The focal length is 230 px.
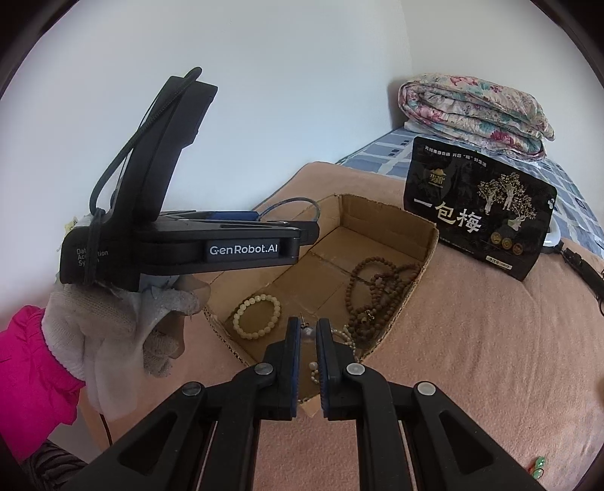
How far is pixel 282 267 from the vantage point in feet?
1.050

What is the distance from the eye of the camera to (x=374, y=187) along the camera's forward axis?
45.8 cm

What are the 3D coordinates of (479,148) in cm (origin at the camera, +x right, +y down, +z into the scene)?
(74.0, -47.8, 67.5)

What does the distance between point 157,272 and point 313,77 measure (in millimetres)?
608

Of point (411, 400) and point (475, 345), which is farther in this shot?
point (475, 345)

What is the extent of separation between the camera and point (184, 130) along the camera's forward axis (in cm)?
8.8

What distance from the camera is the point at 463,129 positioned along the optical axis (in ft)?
2.258

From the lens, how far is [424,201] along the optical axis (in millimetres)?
306

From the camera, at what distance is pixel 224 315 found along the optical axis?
26.9 cm

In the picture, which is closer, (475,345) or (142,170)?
(142,170)

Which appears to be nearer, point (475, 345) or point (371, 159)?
point (475, 345)

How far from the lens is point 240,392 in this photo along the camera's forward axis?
64 mm

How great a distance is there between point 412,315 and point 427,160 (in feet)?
0.727

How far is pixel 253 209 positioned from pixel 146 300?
1.293 ft

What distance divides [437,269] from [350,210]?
0.525 feet

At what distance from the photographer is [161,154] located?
0.083 m

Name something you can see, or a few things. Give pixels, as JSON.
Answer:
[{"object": "small earring", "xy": [304, 325]}, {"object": "bangle", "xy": [290, 204]}]

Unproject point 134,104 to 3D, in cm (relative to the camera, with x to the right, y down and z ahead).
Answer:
(-25.0, -23.3, 21.3)
